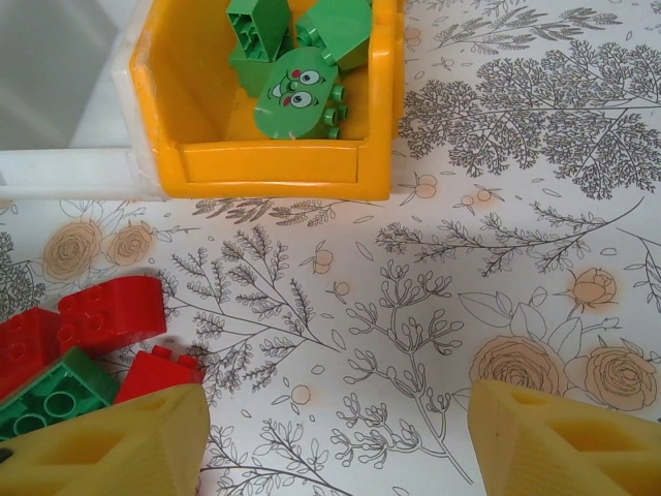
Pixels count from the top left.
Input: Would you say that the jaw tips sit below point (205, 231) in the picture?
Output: Yes.
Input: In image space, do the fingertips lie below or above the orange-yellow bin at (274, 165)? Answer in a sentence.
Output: In the image, the fingertips are below the orange-yellow bin at (274, 165).
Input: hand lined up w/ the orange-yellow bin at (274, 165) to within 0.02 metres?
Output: No
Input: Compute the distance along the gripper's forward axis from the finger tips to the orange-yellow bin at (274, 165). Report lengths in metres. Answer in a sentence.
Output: Along where the gripper points, the separation between its tips and the orange-yellow bin at (274, 165) is 0.125 metres.
